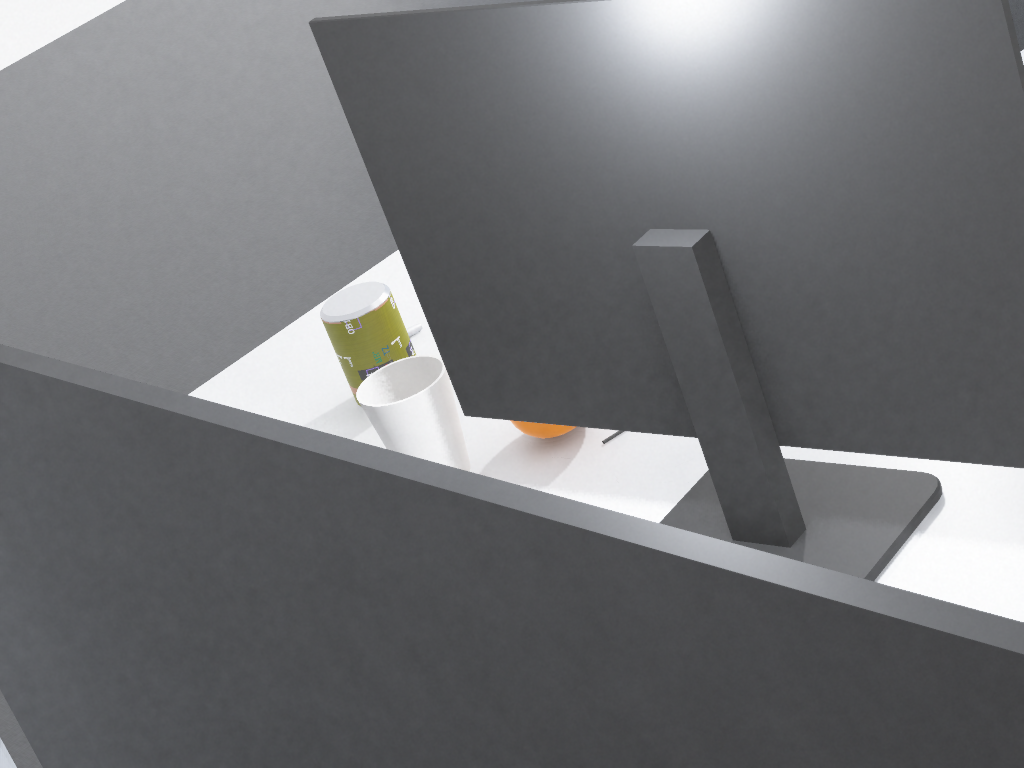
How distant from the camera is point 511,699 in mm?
1398

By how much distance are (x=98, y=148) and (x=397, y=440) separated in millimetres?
3802

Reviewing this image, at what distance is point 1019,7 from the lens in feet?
11.34

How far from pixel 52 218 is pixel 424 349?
10.288 ft

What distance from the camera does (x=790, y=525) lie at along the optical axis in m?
1.68

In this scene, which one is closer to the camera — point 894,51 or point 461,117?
point 894,51

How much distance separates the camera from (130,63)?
20.232 feet

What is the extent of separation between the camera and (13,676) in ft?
7.20

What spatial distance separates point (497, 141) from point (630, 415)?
9.95 inches

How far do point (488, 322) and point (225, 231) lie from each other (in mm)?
2998

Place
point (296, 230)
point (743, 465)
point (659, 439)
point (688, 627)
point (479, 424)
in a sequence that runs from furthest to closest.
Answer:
point (296, 230)
point (479, 424)
point (659, 439)
point (743, 465)
point (688, 627)

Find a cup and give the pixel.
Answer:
[416,410]

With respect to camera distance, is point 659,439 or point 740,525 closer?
point 740,525

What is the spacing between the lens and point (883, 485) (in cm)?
171.4

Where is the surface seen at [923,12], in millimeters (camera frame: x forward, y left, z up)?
(1363, -260, 234)

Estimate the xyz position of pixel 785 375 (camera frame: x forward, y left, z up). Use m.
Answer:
(1.617, -0.205, 0.006)

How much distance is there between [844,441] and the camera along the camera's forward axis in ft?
5.31

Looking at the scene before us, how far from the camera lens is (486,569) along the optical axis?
52.13 inches
